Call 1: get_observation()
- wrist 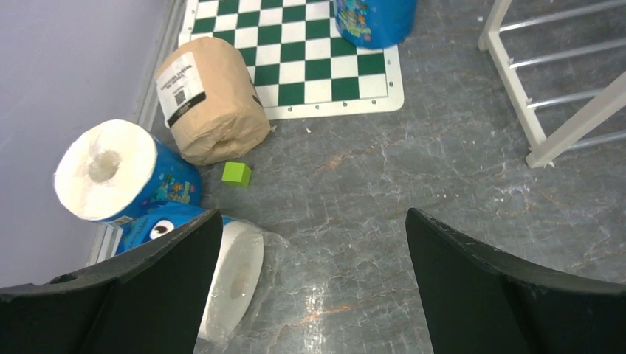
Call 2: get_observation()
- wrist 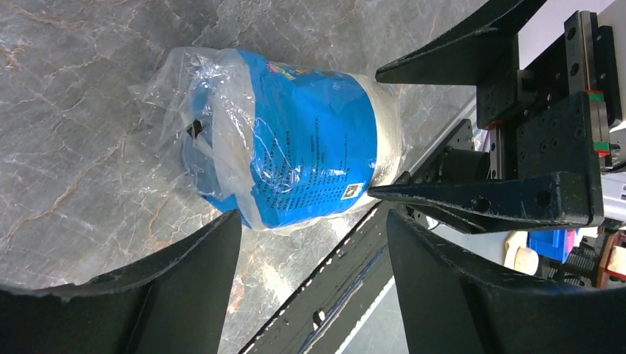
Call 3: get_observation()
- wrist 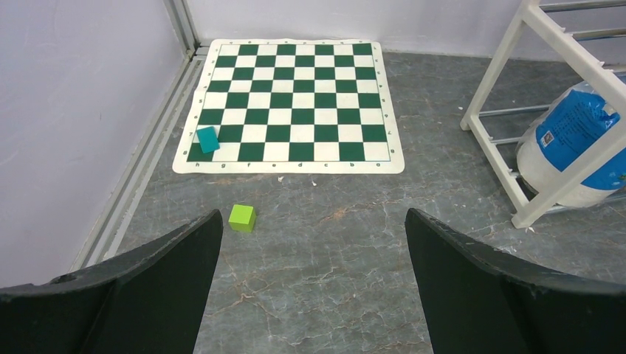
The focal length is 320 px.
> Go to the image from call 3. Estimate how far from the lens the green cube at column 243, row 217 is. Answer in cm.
38.6
